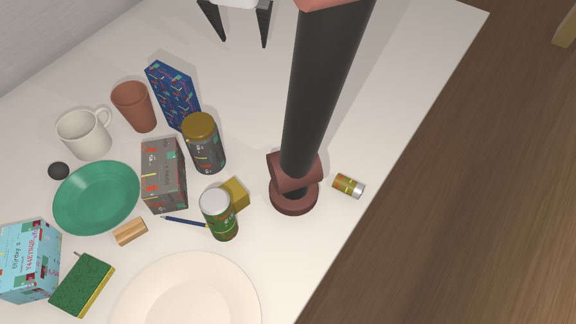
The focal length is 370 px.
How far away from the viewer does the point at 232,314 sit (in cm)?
65.1

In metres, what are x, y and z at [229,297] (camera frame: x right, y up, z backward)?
(-0.104, -0.243, -0.664)

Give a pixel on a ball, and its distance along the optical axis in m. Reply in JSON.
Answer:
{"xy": [58, 171], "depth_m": 0.774}

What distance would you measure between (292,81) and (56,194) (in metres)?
0.615

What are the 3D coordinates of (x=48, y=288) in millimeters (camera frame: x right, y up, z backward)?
(-419, -221, -650)

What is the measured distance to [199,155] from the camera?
2.417ft

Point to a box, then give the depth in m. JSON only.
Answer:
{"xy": [173, 92], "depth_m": 0.727}

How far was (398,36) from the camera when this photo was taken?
3.431ft

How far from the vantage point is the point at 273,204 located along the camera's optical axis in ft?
2.469

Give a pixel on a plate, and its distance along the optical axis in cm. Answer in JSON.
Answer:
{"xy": [96, 198], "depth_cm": 77.4}

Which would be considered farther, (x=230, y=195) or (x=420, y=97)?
(x=420, y=97)

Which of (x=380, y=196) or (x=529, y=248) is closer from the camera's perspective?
(x=529, y=248)

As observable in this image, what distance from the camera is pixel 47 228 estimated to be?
689 millimetres

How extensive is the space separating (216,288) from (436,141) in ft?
4.318

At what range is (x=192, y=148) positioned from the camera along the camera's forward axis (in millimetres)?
718

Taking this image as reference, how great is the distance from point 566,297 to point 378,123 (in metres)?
0.542

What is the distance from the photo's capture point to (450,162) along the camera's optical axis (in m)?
1.608

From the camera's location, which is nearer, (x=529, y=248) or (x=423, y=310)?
(x=529, y=248)

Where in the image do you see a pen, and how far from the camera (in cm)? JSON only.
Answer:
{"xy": [185, 221], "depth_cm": 74.2}

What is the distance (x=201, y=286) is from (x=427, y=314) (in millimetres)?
626

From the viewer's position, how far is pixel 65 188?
0.770m
